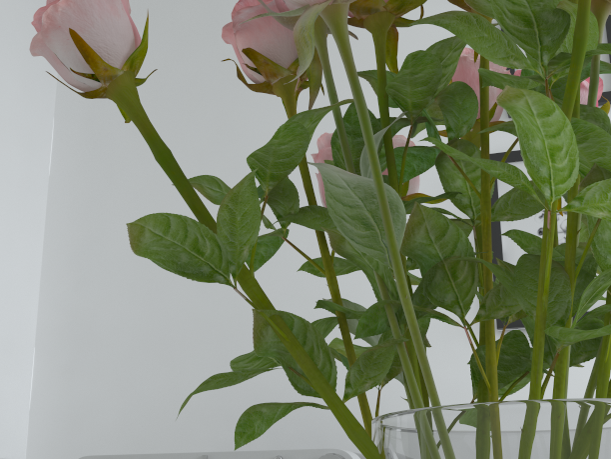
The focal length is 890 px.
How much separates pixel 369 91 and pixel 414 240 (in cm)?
127

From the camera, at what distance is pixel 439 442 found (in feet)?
1.20

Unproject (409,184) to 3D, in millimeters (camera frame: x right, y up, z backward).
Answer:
(72, 31, -614)

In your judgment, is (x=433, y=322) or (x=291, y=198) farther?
(x=433, y=322)

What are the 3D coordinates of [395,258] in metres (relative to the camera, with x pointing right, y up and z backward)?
(0.04, -0.01, -0.37)

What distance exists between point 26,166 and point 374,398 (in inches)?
33.1

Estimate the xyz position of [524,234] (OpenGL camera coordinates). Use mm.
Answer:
(104, -2, -417)

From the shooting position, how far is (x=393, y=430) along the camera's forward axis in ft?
1.29

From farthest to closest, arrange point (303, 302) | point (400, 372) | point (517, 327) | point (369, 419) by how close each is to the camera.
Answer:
point (303, 302) → point (517, 327) → point (400, 372) → point (369, 419)

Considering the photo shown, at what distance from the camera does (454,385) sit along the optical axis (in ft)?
4.79

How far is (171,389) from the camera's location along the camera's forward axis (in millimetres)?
1625

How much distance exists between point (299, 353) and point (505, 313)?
4.0 inches

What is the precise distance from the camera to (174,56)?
1836mm

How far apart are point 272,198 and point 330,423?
109cm

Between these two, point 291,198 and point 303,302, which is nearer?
point 291,198

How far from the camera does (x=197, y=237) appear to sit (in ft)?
1.29

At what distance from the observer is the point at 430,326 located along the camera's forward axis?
59.1 inches

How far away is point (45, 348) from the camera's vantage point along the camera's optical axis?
174 cm

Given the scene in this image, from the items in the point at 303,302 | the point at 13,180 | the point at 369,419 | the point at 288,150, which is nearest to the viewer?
the point at 288,150

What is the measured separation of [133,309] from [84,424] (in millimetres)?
231

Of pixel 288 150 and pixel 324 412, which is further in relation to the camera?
pixel 324 412

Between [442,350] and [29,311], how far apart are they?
0.81 meters

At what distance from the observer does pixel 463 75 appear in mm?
577
